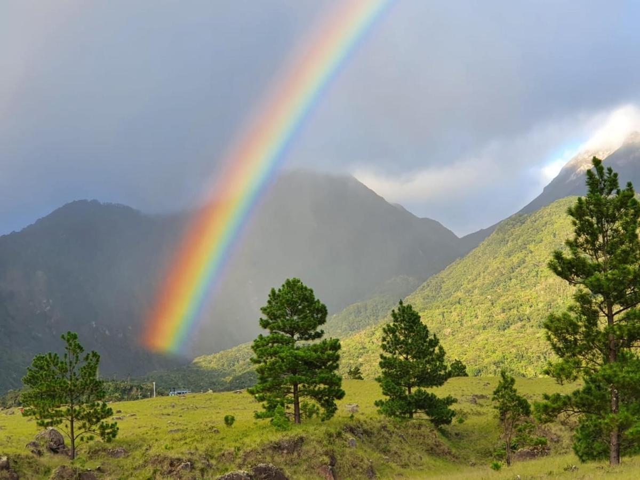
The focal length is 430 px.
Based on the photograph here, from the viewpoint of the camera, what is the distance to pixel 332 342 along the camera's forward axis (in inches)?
1531

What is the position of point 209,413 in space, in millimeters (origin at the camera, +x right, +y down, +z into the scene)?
(-18394, 28993, 71188)

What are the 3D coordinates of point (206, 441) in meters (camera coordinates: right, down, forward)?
(-10.10, 17.98, 37.97)

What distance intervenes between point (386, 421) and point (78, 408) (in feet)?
103

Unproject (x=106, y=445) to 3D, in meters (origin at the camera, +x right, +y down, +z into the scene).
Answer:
(-21.64, 20.82, 43.28)

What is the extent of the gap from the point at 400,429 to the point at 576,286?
26.5 m

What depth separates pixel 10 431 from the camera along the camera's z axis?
54250 millimetres

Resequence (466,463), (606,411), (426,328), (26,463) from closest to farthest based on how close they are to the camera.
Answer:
(606,411) < (26,463) < (466,463) < (426,328)

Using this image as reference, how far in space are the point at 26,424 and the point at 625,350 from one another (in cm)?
7533

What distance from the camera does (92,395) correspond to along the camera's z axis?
40.2m

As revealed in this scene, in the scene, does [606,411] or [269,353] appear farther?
[269,353]

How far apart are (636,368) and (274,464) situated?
82.3ft

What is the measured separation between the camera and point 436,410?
4825cm

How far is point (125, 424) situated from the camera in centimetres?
6097

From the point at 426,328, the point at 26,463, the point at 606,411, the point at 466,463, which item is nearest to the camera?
the point at 606,411

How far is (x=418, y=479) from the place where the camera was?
106 ft

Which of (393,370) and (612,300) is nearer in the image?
(612,300)

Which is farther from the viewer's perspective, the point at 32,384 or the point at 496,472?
the point at 32,384

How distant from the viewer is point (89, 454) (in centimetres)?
4091

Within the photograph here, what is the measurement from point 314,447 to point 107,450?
21600 mm

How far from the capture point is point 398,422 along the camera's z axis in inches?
1876

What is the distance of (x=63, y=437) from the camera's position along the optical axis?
45.0 metres

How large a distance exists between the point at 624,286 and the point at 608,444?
8742mm
